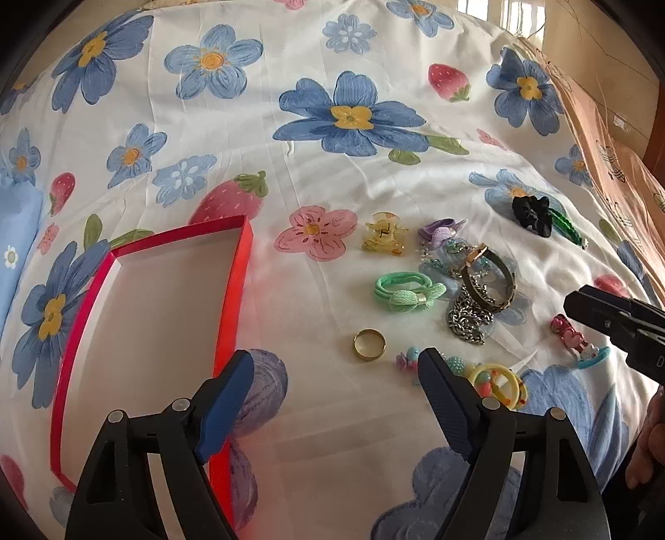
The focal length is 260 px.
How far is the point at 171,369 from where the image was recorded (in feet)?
0.547

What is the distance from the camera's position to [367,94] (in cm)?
41.7

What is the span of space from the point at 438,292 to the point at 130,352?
27.4 centimetres

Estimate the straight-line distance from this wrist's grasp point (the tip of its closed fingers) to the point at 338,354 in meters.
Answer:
0.044

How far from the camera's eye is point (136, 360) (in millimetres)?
172

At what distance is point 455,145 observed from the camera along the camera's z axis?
0.378 m

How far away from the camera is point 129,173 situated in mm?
323

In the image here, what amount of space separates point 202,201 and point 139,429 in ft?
1.051

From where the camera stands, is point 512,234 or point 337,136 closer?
point 512,234

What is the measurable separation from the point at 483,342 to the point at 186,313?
0.816 feet

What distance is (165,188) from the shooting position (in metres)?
0.318

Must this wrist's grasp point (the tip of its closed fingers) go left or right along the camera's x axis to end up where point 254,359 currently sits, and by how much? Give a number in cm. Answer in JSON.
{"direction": "left", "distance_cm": 5.8}

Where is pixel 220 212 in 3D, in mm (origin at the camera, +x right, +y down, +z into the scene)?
(-143, -88, 285)

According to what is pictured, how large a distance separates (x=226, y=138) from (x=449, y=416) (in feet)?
1.569

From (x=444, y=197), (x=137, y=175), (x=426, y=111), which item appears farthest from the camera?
(x=426, y=111)

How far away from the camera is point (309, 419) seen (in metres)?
0.142

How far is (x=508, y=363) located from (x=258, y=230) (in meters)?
0.262

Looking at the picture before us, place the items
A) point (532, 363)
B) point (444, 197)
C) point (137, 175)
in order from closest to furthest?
point (532, 363)
point (444, 197)
point (137, 175)

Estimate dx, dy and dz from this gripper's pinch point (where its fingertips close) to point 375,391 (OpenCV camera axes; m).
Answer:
(0.025, 0.033, 0.022)

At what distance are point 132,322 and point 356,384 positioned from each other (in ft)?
0.735

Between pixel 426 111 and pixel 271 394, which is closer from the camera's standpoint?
pixel 271 394

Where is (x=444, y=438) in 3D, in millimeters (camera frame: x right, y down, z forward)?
(65, 93, 124)

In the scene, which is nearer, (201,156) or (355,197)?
(355,197)

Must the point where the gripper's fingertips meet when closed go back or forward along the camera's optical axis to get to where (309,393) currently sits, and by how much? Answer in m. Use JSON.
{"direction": "forward", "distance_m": 0.023}

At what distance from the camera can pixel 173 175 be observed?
321 millimetres

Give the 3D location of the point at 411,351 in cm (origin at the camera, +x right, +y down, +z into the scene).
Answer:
(5.0, 4.4, 16.1)

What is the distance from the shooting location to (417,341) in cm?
17.7
